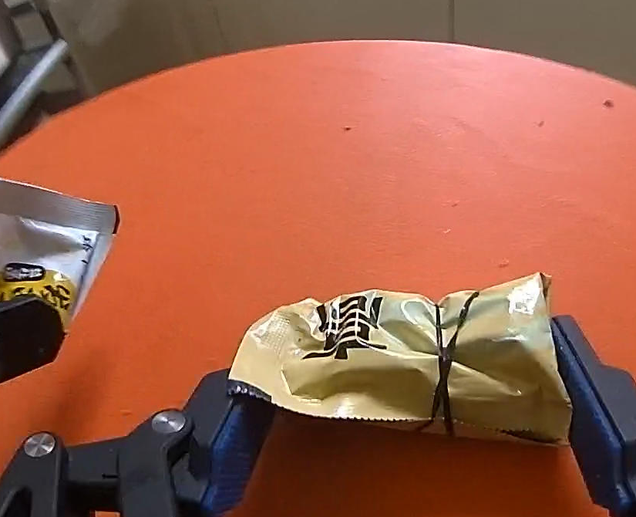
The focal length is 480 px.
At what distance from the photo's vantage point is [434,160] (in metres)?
0.148

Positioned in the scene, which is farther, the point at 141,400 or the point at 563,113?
the point at 563,113

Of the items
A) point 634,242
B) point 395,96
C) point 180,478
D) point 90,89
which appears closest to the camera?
point 180,478

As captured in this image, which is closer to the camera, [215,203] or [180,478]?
[180,478]

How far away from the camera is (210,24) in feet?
2.390

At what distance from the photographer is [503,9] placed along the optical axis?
0.583 metres

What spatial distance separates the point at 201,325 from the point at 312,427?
0.142 ft

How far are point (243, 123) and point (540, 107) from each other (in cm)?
11.1

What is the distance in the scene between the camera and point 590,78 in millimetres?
156

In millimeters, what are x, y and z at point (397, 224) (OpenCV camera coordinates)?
(23, -10, 137)

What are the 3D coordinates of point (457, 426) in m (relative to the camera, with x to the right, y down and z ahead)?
(0.028, 0.036, 0.094)

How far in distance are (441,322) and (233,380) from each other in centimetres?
4.6

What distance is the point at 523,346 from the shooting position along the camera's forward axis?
89 millimetres

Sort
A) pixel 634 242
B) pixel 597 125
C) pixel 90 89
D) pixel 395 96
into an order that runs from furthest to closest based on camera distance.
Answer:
pixel 90 89
pixel 395 96
pixel 597 125
pixel 634 242

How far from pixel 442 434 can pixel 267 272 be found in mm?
66

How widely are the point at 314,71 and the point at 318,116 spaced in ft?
0.098

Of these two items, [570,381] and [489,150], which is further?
[489,150]

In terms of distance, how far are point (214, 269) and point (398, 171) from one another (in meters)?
0.065

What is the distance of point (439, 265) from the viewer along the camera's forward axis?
0.415 feet

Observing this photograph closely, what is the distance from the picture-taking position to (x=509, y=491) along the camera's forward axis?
9.2cm

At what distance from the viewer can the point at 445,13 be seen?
0.615 metres

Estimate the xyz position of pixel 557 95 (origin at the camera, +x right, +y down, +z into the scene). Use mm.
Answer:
(88, -60, 154)

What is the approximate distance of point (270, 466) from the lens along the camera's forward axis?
0.108 m
